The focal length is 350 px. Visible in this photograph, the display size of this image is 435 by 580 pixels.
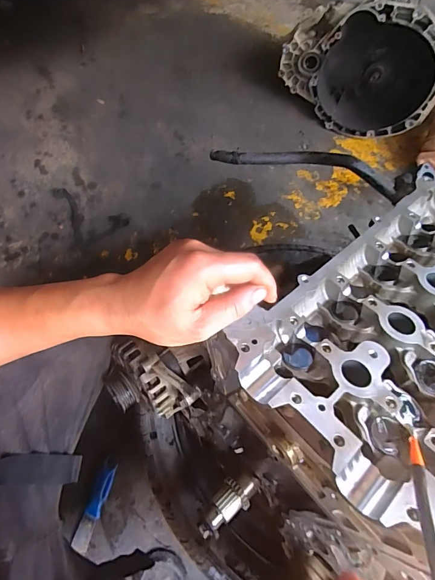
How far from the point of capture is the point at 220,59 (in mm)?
1267

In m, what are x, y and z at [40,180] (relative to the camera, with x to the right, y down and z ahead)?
(-0.563, -0.345, 0.993)

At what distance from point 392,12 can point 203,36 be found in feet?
2.204

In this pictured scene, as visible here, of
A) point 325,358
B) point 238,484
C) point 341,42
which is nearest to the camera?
point 325,358

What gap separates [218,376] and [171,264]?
0.641 ft

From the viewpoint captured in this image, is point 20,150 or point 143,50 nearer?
point 20,150

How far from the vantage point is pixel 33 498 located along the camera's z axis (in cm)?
42.5

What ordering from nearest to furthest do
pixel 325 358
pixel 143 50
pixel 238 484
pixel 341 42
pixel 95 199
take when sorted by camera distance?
pixel 325 358, pixel 238 484, pixel 95 199, pixel 341 42, pixel 143 50

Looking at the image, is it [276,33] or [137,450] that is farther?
[276,33]

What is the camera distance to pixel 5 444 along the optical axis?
42.9 centimetres

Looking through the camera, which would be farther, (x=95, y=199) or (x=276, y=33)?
(x=276, y=33)

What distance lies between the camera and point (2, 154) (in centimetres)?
102.9

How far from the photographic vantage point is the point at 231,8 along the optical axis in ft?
4.860

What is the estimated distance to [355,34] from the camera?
3.488 ft

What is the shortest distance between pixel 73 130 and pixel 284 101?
28.71 inches

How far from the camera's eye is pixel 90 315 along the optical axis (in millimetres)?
293

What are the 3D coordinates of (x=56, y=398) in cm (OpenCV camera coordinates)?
(-22.7, 14.5, 47.9)

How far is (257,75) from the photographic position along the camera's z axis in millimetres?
1242

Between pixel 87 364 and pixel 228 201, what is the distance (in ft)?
2.206

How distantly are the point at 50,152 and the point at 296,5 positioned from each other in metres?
1.295

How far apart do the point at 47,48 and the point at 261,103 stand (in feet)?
3.316

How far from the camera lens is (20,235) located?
89.7 centimetres

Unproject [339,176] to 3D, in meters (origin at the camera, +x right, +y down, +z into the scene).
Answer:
(0.346, -0.353, 1.109)
